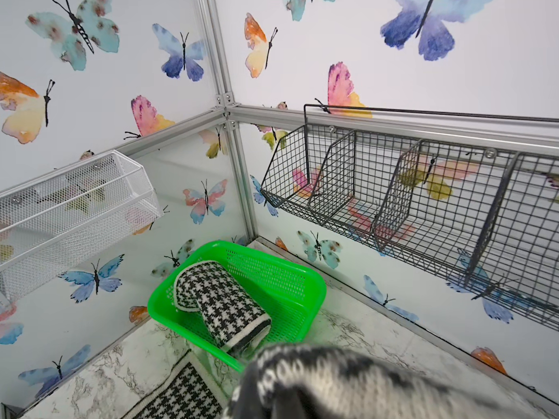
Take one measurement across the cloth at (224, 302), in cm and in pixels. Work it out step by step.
Actual size ≈ 11.3 cm
Endpoints: (204, 323), (241, 286)
Size in the image = √((241 − 204)² + (323 − 286)²) = 52 px
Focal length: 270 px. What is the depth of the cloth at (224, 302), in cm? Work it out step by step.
Depth = focal length × actual size ÷ size in the image = 270 × 11.3 ÷ 52 = 58.7 cm
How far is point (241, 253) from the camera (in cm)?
73.6
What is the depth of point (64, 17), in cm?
49.0
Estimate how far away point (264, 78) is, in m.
0.615
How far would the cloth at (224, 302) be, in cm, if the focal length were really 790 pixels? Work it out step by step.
Depth = focal length × actual size ÷ size in the image = 790 × 11.3 ÷ 52 = 171.7 cm
